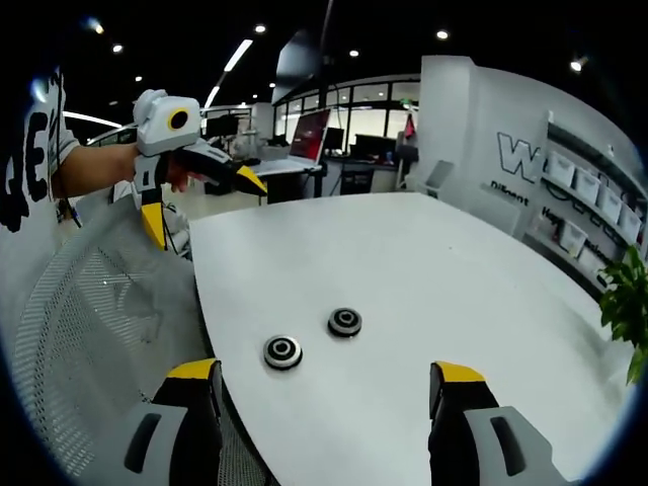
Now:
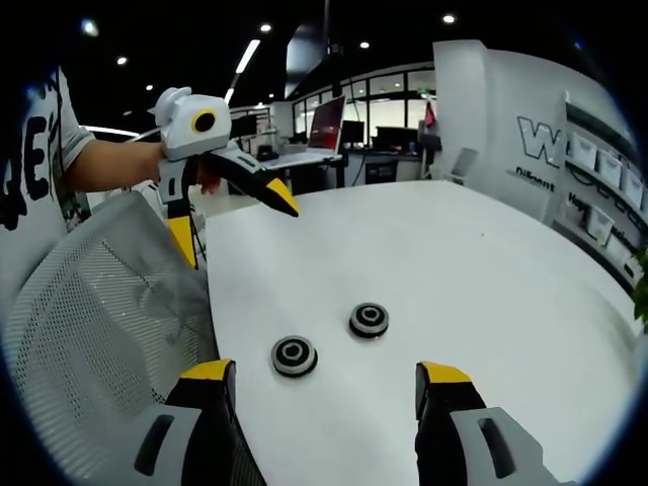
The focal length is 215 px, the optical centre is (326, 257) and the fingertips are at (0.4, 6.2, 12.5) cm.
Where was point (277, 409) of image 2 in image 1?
[270, 398]
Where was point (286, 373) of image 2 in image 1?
[275, 366]
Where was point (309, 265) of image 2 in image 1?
[289, 272]
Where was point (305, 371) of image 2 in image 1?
[292, 365]
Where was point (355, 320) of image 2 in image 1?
[333, 322]
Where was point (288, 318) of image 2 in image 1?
[270, 319]
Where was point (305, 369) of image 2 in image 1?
[292, 363]
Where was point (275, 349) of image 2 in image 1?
[267, 345]
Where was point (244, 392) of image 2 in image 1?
[239, 384]
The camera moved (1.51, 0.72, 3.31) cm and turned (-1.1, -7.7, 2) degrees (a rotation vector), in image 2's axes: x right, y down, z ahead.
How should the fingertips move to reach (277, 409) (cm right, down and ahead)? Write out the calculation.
Match in image 1: (270, 398)
Lens distortion: significant, but it mostly cancels in the depth
With the camera's turn undone = (270, 398) rotated by (1.1, 7.7, -2) degrees = (305, 390)
Parallax in x = 305 − 277 = 28 px
Pixels from centre = 305 − 326 = -21 px
Depth = (focal length × move right − pixels from centre × move ahead) ÷ parallax = (215 × 1.51 − (-21) × 3.31) ÷ 28 = (324.65 − (-69.51)) ÷ 28 = 394.16 ÷ 28 = 14.1 cm
Right of the camera ≈ -4.0 cm
Down from the camera ≈ 12.4 cm
From the fingertips = (right, down, depth) − fingertips = (-4.0, 12.4, 14.1) − (0.4, 6.2, 12.5) = (-4.4, 6.2, 1.6) cm
Would the fingertips close on that exact spot? no
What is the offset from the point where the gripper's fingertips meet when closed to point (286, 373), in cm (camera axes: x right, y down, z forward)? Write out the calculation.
Match in image 1: (275, 366)
Lens distortion: significant, but it mostly cancels in the depth
With the camera's turn undone = (275, 366) rotated by (1.1, 7.7, -2) degrees = (309, 360)
Parallax in x = 309 − 286 = 23 px
Pixels from centre = 309 − 326 = -17 px
Depth = (focal length × move right − pixels from centre × move ahead) ÷ parallax = (215 × 1.51 − (-17) × 3.31) ÷ 23 = (324.65 − (-56.27)) ÷ 23 = 380.92 ÷ 23 = 16.6 cm
Right of the camera ≈ -3.5 cm
Down from the camera ≈ 10.1 cm
From the fingertips = (right, down, depth) − fingertips = (-3.5, 10.1, 16.6) − (0.4, 6.2, 12.5) = (-3.9, 3.9, 4.1) cm
Would the fingertips close on that exact spot? no
